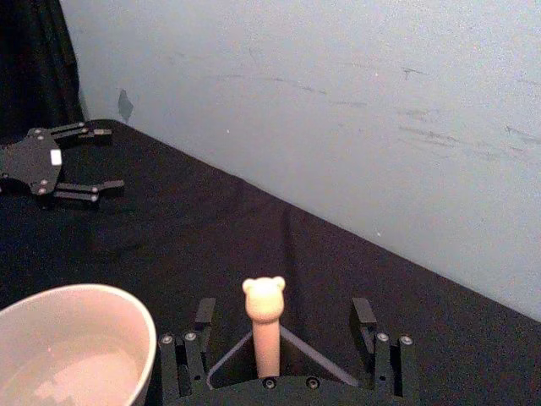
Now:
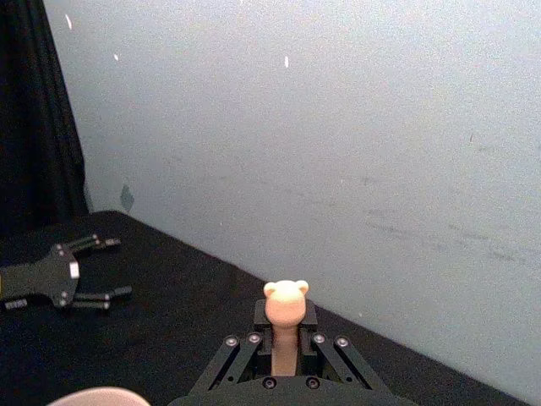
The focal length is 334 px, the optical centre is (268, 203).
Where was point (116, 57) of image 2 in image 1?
out of view
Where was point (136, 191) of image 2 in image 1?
[134, 96]
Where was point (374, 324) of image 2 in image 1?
[392, 245]
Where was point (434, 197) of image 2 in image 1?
[495, 90]
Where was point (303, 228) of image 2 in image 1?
[322, 134]
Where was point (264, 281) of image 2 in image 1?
[271, 195]
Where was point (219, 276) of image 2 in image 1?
[222, 188]
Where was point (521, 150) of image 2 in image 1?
out of view
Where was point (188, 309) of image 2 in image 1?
[186, 219]
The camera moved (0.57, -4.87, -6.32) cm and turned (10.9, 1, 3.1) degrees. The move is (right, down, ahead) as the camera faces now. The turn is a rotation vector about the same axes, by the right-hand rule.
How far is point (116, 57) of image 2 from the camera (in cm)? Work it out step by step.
Match in image 1: out of view, so can't triangulate
Depth: about 68.9 cm
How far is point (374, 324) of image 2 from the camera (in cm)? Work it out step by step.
Match in image 1: (392, 245)
Lens distortion: small
Without the rotation = (392, 245) rotated by (-10.9, -1, -3.1) degrees = (394, 304)
Disparity in x = 394 - 374 = 20 px
Pixels from centre = 394 - 268 = 126 px
Depth = (focal length * move right - pixels from centre * move ahead) / disparity = (334 * 0.57 - 126 * (-6.32)) / 20 = (190.38 - (-796.32)) / 20 = 986.7 / 20 = 49.3 cm
